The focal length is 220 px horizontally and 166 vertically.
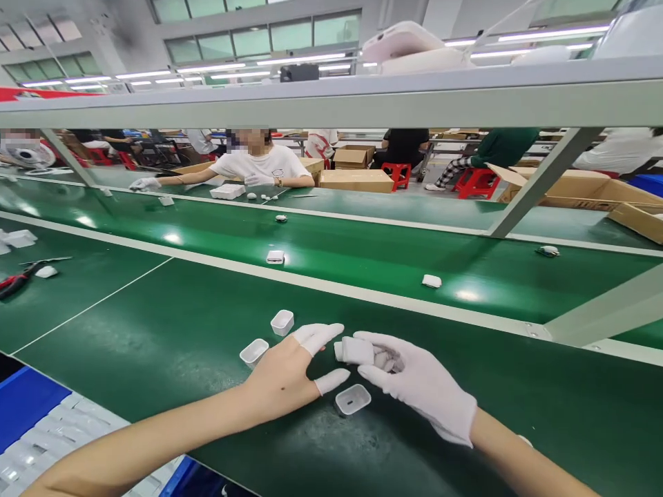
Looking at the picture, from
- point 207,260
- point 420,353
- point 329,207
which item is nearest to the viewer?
point 420,353

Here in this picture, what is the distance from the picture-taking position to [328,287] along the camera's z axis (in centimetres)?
50.8

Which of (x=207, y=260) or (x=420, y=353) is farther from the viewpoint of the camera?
(x=207, y=260)

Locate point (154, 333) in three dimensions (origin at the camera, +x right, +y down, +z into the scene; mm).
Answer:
(-333, 212, 376)

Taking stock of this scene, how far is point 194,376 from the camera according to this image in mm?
316

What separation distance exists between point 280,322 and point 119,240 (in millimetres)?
692

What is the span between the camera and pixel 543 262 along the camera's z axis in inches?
26.35

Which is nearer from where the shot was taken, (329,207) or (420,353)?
(420,353)

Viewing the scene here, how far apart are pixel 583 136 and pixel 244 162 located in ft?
4.098

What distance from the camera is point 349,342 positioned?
0.906 ft

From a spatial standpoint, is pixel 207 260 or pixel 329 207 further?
pixel 329 207

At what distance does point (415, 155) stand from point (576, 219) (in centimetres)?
232.0

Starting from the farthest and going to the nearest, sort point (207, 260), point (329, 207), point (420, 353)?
point (329, 207)
point (207, 260)
point (420, 353)

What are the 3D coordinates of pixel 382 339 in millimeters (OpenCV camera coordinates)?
(61, 150, 281)

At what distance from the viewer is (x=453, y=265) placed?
60.7 cm

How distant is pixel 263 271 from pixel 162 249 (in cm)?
37.3

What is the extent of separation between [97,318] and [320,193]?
0.968 meters

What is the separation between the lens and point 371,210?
3.138 feet

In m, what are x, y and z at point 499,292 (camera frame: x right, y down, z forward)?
(0.375, 0.132, 0.543)

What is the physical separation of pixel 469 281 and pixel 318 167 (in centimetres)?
151.2

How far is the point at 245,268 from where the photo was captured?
1.817 feet

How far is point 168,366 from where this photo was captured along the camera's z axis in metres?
0.324

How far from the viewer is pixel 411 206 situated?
103.9 centimetres
